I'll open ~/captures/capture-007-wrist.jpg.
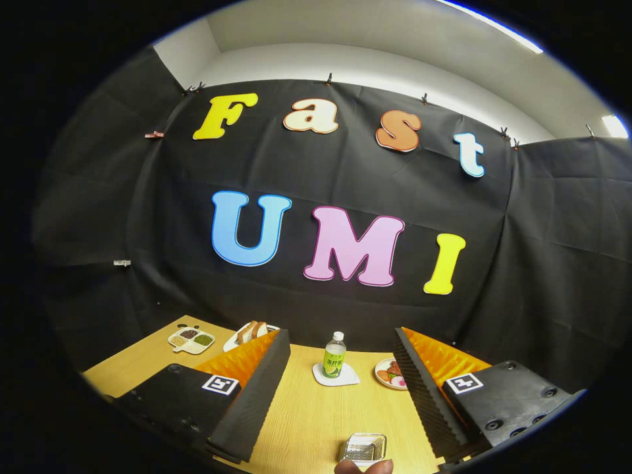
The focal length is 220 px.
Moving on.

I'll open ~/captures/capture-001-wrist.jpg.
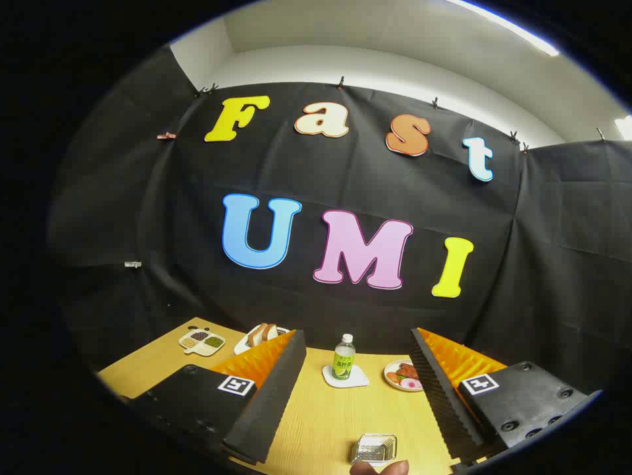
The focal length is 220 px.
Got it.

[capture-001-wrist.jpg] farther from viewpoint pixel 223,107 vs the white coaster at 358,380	Pixel 223,107.
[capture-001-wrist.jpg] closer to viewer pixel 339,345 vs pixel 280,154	Pixel 339,345.
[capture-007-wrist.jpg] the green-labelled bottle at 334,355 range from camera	53 cm.
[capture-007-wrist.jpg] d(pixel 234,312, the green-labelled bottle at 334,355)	47 cm.
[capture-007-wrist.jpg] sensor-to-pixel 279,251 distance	77 cm.
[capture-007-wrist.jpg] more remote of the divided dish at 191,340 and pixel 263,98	Pixel 263,98.
